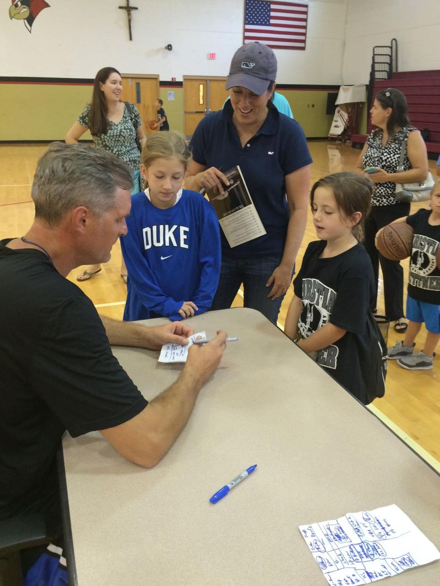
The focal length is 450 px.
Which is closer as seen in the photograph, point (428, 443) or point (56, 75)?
point (428, 443)

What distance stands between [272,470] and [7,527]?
716mm

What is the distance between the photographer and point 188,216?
2.15 metres

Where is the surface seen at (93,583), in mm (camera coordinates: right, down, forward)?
(-246, 565, 873)

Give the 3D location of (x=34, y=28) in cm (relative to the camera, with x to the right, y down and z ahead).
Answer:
(-527, -753, 1276)

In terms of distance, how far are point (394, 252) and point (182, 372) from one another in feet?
7.05

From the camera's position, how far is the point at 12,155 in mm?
12547

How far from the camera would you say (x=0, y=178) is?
31.2 ft

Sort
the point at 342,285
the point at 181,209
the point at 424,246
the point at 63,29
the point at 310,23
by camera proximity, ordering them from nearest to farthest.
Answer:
1. the point at 342,285
2. the point at 181,209
3. the point at 424,246
4. the point at 63,29
5. the point at 310,23

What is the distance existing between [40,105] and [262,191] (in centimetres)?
1393

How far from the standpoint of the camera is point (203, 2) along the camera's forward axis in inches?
551

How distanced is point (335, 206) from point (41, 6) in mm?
14257

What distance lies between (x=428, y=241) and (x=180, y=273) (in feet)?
5.54

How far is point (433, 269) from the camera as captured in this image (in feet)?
9.47

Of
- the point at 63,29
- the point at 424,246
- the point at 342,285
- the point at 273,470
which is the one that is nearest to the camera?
the point at 273,470

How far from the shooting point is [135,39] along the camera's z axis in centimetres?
1364

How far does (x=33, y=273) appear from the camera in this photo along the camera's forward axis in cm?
112

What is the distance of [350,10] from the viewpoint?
15867 mm

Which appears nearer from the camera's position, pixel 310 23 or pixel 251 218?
pixel 251 218

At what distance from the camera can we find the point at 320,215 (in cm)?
192

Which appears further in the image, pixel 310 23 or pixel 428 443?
pixel 310 23

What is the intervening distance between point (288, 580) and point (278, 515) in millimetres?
152

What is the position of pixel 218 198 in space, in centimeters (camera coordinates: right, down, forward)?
(-1, -49, 229)
